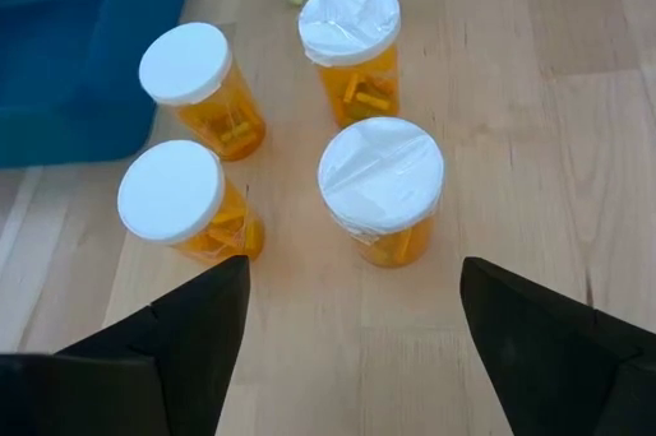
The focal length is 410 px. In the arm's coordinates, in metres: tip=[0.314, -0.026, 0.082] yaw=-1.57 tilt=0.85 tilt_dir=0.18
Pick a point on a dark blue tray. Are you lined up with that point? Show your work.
Dark blue tray: at (27, 45)
Where the gripper would land if it went straight down: (379, 342)
Offset right in the picture ≈ -0.274 m
Offset up in the picture ≈ 0.247 m
Picture right, in the arm's axes = (cos(yaw), sin(yaw)) = (cos(-1.57), sin(-1.57)) = (0.001, -1.000)
Picture up, in the arm's axes = (-sin(yaw), cos(yaw)) = (1.000, 0.001)
Move = offset right · picture right + offset up · picture up = -0.274 · (0.001, -1.000) + 0.247 · (1.000, 0.001) = (0.247, 0.274) m
Target = tip + move = (0.314, -0.026) + (0.247, 0.274) = (0.561, 0.248) m
Distance to move = √(0.247² + 0.274²) = 0.369 m
Lined up (within 0.02 m)? 0.369 ≥ 0.02, so no
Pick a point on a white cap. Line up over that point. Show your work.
White cap: at (351, 13)
Where the gripper would land if it went straight down: (379, 342)
Offset right in the picture ≈ 0.002 m
Offset up in the picture ≈ 0.129 m
Picture right, in the arm's axes = (cos(yaw), sin(yaw)) = (cos(-1.57), sin(-1.57)) = (0.001, -1.000)
Picture up, in the arm's axes = (-sin(yaw), cos(yaw)) = (1.000, 0.001)
Move = offset right · picture right + offset up · picture up = 0.002 · (0.001, -1.000) + 0.129 · (1.000, 0.001) = (0.129, -0.002) m
Target = tip + move = (0.314, -0.026) + (0.129, -0.002) = (0.443, -0.028) m
Distance to move = √(0.129² + (-0.002)²) = 0.129 m
Already lined up (within 0.02 m)? 0.129 ≥ 0.02, so no
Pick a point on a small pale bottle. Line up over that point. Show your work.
Small pale bottle: at (382, 159)
Where the gripper would land if it went straight down: (379, 342)
Offset right in the picture ≈ 0.009 m
Offset up in the picture ≈ 0.052 m
Picture right, in the arm's axes = (cos(yaw), sin(yaw)) = (cos(-1.57), sin(-1.57)) = (0.001, -1.000)
Picture up, in the arm's axes = (-sin(yaw), cos(yaw)) = (1.000, 0.001)
Move = offset right · picture right + offset up · picture up = 0.009 · (0.001, -1.000) + 0.052 · (1.000, 0.001) = (0.052, -0.009) m
Target = tip + move = (0.314, -0.026) + (0.052, -0.009) = (0.366, -0.035) m
Distance to move = √(0.052² + (-0.009)²) = 0.053 m
Already lined up (within 0.02 m)? 0.053 ≥ 0.02, so no
